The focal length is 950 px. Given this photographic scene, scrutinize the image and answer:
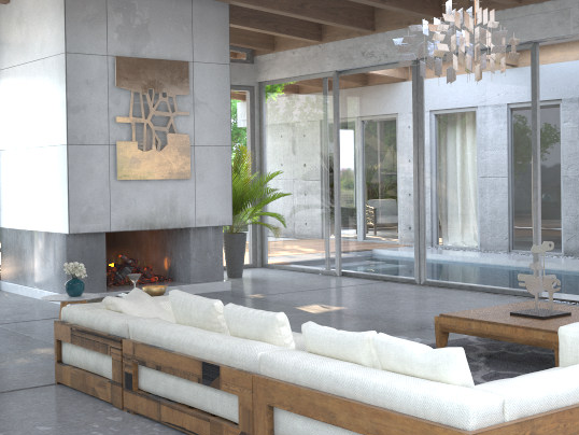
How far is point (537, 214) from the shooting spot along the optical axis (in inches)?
397

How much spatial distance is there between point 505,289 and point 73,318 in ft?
18.8

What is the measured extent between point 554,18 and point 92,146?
16.6 feet

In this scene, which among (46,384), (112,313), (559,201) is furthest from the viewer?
(559,201)

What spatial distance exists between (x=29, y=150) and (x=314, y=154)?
3.89 m

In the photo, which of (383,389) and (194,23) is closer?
(383,389)

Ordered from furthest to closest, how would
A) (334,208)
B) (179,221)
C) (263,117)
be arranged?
(263,117) → (334,208) → (179,221)

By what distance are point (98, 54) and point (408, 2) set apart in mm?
3456

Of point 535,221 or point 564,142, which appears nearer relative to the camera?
point 535,221

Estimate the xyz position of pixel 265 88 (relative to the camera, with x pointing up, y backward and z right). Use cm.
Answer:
(189, -1398, -35)

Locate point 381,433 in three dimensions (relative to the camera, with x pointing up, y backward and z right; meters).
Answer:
(-0.85, -3.78, 0.36)

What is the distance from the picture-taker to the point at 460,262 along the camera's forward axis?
11.1 m

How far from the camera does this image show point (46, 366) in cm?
700

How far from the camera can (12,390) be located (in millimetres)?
6258

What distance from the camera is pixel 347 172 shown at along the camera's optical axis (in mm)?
12666

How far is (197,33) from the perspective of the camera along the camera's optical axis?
11.1 m

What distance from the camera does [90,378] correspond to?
597 centimetres

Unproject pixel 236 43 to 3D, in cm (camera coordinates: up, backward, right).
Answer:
(241, -1323, -74)

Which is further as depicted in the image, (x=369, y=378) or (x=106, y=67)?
(x=106, y=67)

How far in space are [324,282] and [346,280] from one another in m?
0.34

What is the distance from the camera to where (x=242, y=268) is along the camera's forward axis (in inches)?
504

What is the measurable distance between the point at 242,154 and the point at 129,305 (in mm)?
6813

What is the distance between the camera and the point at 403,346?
3.96 metres
